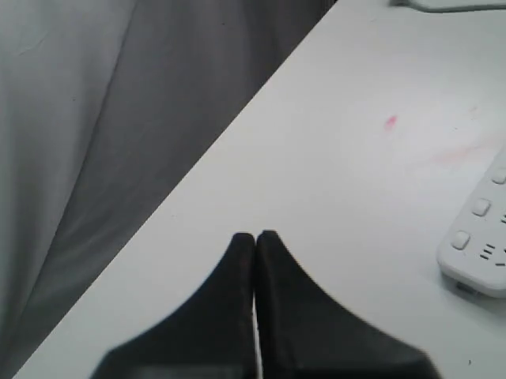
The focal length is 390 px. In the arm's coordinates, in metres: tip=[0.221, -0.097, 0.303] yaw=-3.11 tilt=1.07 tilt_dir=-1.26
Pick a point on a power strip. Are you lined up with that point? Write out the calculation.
Power strip: pixel (478, 241)
Spot straight below the gripper: below the image
Offset right in the image: about 0.093 m
Offset up in the image: about 0.130 m
Image right, in the arm's axes = (cos(yaw), sin(yaw)) = (cos(-3.11), sin(-3.11)) = (-1.000, -0.032)
Image up, in the arm's axes = (-sin(yaw), cos(yaw)) = (0.032, -1.000)
Move = offset right * image right + offset up * image up = 0.093 * (-1.000, -0.032) + 0.130 * (0.032, -1.000) = (-0.089, -0.133) m
New position = tip + move = (0.221, -0.097) + (-0.089, -0.133) = (0.132, -0.230) m
Distance to move = sqrt((-0.089)^2 + (-0.133)^2) = 0.160 m
Lined up (within 0.02 m)? 0.160 >= 0.02, so no
